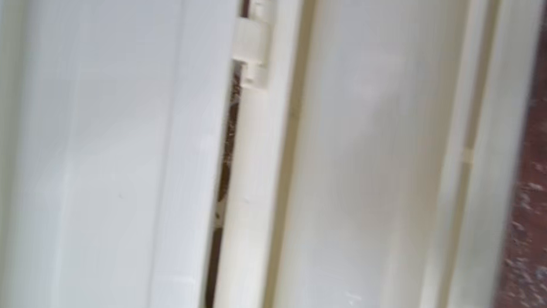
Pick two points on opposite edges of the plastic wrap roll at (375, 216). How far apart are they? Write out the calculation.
Actual size ≈ 5.1 cm
Opposite edges: (287, 203), (431, 225)
Size in pixels = √((431 − 287)² + (225 − 203)²) = 146 px
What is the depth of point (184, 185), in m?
0.141
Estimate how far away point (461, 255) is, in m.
0.119
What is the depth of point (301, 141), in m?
0.143
